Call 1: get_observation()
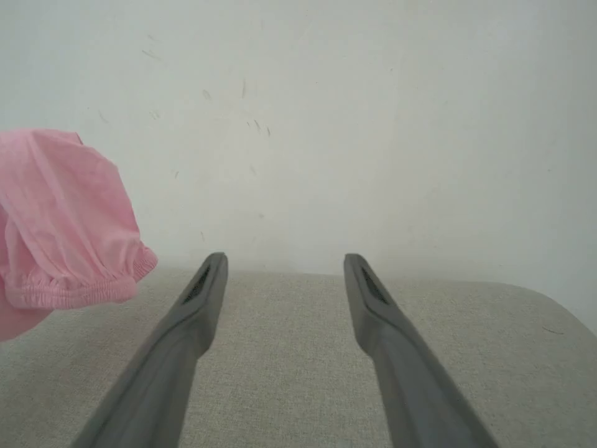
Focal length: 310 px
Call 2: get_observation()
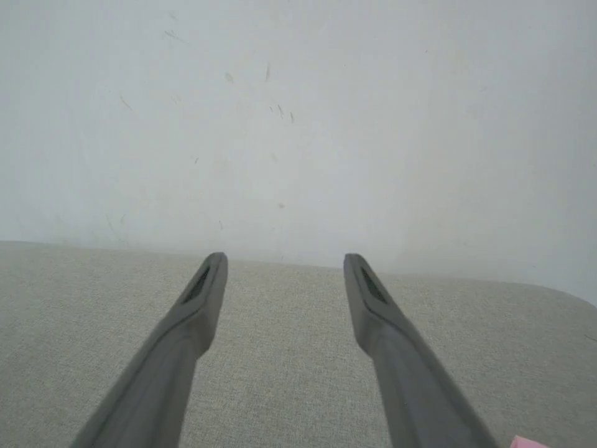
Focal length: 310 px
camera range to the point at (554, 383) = 27.0 cm
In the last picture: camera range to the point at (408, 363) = 6.7 cm
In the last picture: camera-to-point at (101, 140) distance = 56.4 cm
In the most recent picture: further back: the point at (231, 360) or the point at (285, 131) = the point at (285, 131)
